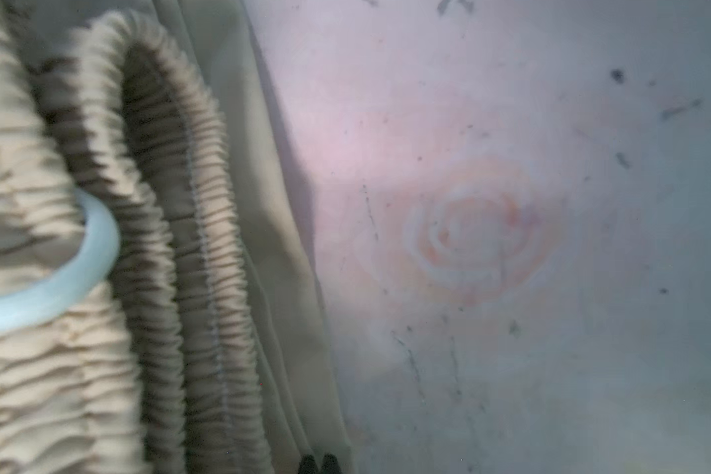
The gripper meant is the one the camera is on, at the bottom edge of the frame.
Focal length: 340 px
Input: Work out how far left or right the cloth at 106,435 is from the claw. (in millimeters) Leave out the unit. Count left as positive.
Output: +38
